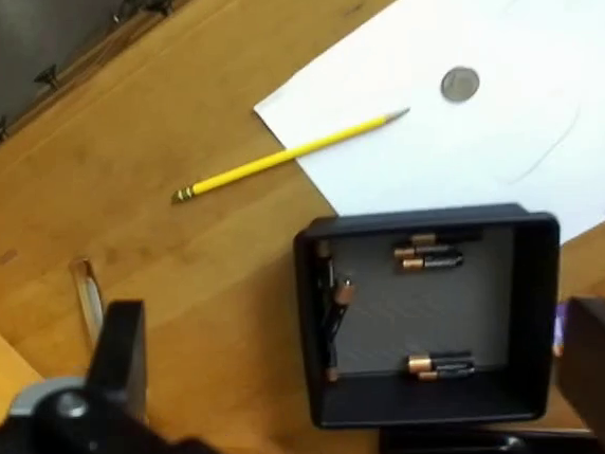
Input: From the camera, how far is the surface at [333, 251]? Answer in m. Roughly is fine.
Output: about 0.57m
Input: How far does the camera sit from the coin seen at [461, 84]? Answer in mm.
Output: about 522mm
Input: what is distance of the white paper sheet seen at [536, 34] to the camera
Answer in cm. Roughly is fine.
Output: about 51cm
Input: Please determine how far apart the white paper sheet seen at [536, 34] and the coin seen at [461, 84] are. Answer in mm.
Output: about 53mm
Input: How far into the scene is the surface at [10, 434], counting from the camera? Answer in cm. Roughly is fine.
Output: about 11cm
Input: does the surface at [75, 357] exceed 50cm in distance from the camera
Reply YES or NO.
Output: YES
